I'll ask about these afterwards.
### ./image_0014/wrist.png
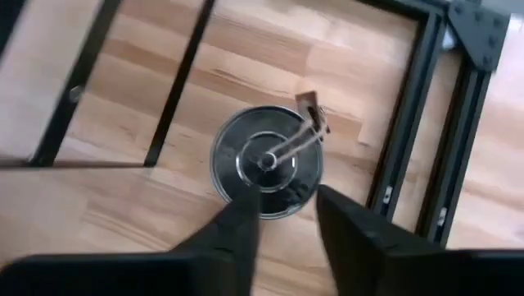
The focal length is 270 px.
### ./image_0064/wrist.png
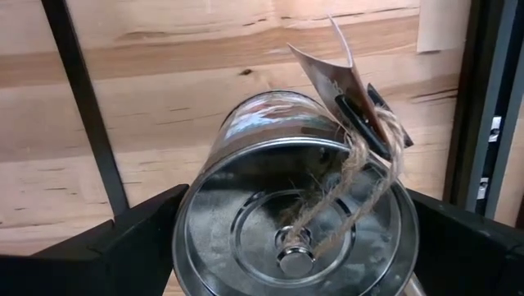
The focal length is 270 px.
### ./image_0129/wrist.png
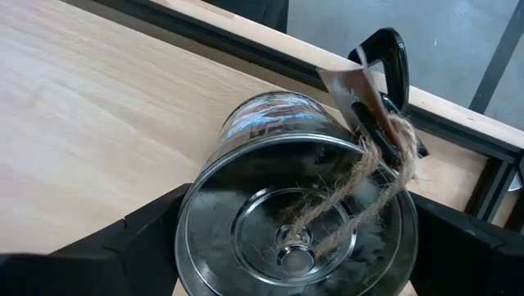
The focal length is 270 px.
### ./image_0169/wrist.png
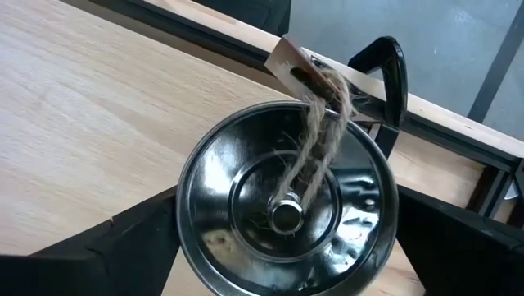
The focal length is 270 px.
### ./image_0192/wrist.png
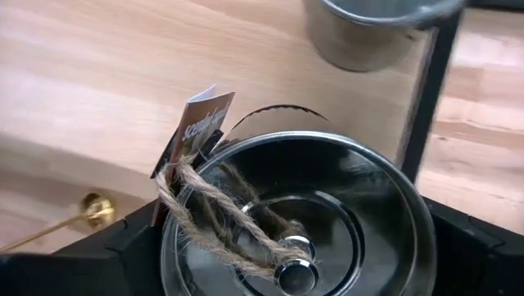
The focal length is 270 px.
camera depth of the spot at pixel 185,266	82 millimeters
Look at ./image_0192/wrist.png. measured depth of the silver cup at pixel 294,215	78 millimeters
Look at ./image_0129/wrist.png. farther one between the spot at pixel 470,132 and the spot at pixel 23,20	the spot at pixel 470,132
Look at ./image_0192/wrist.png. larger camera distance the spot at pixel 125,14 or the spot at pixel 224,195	the spot at pixel 125,14
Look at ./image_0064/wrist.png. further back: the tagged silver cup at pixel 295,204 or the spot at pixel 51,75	the spot at pixel 51,75
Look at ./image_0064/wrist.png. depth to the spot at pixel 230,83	156 millimeters
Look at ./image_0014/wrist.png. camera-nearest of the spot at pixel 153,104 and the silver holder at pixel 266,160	the silver holder at pixel 266,160
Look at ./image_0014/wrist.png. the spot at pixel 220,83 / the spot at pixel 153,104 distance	72 millimeters
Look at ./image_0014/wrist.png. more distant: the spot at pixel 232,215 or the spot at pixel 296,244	the spot at pixel 296,244
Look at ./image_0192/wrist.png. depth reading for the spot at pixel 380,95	183 millimeters
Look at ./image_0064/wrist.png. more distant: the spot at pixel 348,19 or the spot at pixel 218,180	the spot at pixel 348,19
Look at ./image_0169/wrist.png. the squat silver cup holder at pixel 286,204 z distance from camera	87 millimeters
